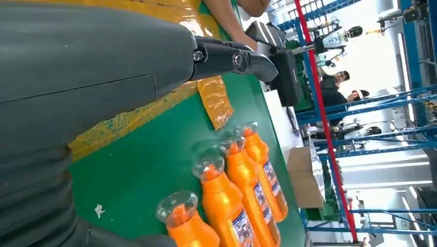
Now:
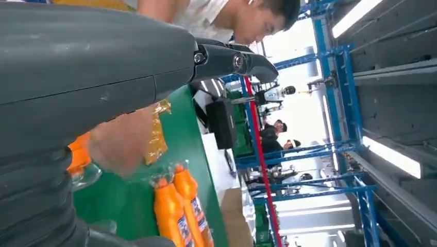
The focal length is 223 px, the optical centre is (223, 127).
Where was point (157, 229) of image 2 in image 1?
hidden
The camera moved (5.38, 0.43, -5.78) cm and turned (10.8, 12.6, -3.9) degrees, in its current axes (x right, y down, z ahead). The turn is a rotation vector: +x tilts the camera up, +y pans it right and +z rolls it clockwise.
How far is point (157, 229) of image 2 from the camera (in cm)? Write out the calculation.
Same point in image 1: hidden, so can't triangulate
Depth by eye ≈ 50.7 cm
